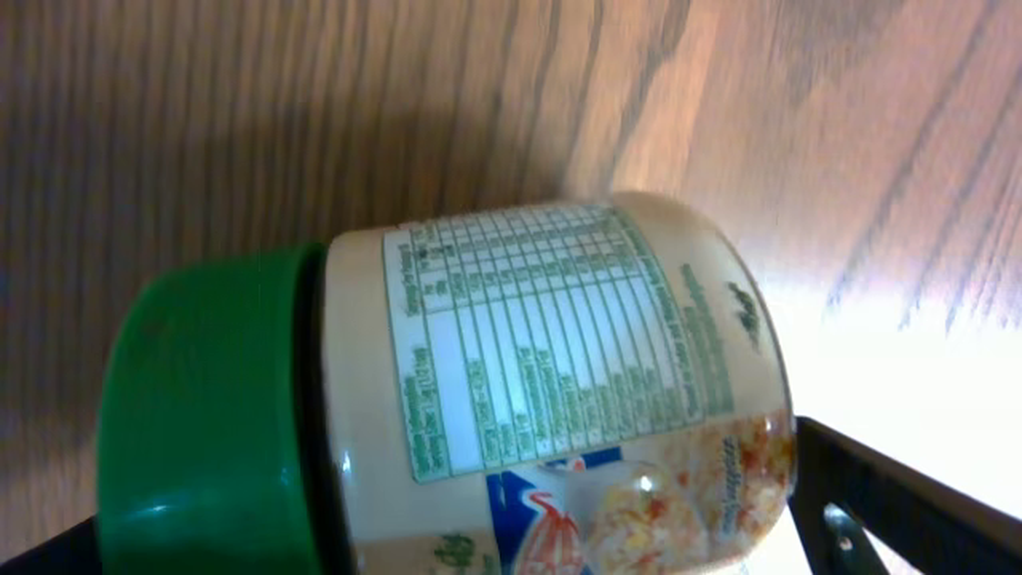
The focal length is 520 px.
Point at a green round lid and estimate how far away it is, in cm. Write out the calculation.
Position in the image: (203, 505)
Edge pixels: (101, 407), (296, 409)
Size in pixels = sqrt((296 - 101)**2 + (409 - 407)**2) = 195 px
Real size ~ 2.4 cm
Distance = focal length * real size / size in pixels = 520 * 2.4 / 195 = 6.4 cm
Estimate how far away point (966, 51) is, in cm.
13.7
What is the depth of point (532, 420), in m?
0.07
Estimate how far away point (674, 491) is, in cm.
6.9
